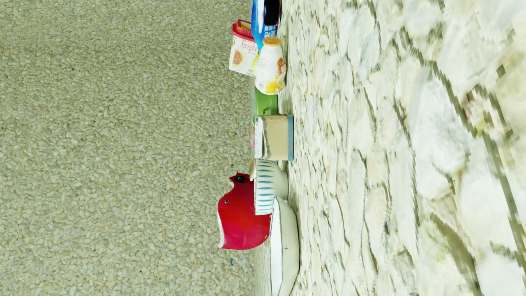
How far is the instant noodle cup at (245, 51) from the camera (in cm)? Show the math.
Endpoints: (246, 21), (242, 73)
Real size ≈ 14.9 cm
Size in the image = √((246 − 242)² + (73 − 21)²) = 52 px
Focal length ≈ 380 px
Distance from the camera = focal length × real size ÷ size in the image = 380 × 14.9 ÷ 52 = 108.9 cm
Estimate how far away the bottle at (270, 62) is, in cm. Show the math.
Endpoints: (274, 37), (266, 94)
Real size ≈ 11.4 cm
Size in the image = √((274 − 266)² + (94 − 37)²) = 58 px
Distance from the camera = focal length × real size ÷ size in the image = 380 × 11.4 ÷ 58 = 74.7 cm
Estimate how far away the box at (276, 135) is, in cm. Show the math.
Endpoints: (274, 115), (274, 161)
Real size ≈ 9.0 cm
Size in the image = 161 − 115 = 46 px
Distance from the camera = focal length × real size ÷ size in the image = 380 × 9.0 ÷ 46 = 74.3 cm
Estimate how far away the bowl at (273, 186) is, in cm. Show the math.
Endpoints: (268, 160), (268, 214)
Real size ≈ 10.9 cm
Size in the image = 214 − 160 = 54 px
Distance from the camera = focal length × real size ÷ size in the image = 380 × 10.9 ÷ 54 = 76.7 cm
